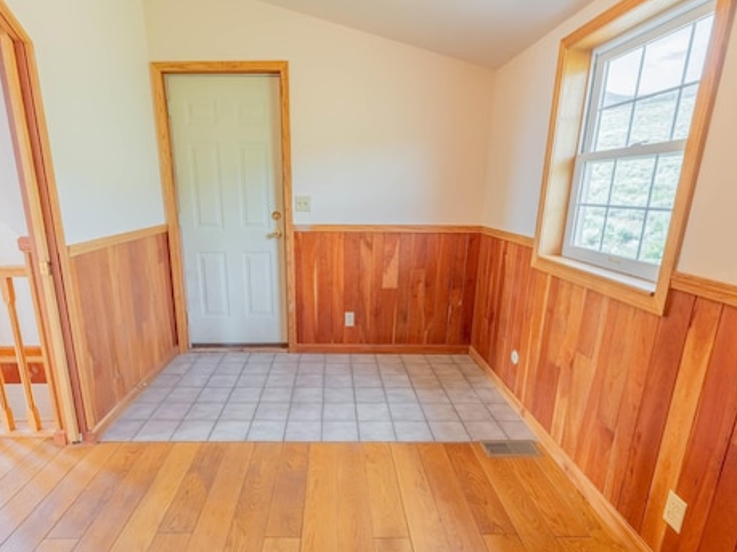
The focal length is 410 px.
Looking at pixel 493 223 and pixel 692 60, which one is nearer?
pixel 692 60

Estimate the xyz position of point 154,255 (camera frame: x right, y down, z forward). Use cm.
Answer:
(-151, -14, 277)

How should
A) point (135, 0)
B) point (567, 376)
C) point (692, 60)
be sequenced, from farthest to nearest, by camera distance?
point (135, 0) > point (567, 376) > point (692, 60)

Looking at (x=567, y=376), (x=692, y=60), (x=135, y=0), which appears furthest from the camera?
(x=135, y=0)

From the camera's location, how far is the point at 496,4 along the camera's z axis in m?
2.07

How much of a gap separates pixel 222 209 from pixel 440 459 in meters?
2.26

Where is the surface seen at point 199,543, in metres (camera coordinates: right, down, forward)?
(-0.62, 0.97, 1.42)

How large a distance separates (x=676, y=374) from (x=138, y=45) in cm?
329

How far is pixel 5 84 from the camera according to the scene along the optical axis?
1562 mm

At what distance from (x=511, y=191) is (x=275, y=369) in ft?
6.51

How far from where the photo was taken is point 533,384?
7.44ft

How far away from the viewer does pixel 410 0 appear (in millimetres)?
2261

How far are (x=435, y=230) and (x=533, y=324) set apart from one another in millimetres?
1085

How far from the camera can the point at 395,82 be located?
291 centimetres

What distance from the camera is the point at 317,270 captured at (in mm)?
3102

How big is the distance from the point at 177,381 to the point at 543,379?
2244 mm

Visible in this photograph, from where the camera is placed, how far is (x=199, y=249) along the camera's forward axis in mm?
3067

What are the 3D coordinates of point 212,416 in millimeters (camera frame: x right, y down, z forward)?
(-890, 798, 2234)

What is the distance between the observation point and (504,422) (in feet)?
7.57

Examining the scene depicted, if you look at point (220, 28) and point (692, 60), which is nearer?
point (692, 60)

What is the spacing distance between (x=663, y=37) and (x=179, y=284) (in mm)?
3069

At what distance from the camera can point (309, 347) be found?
320 centimetres
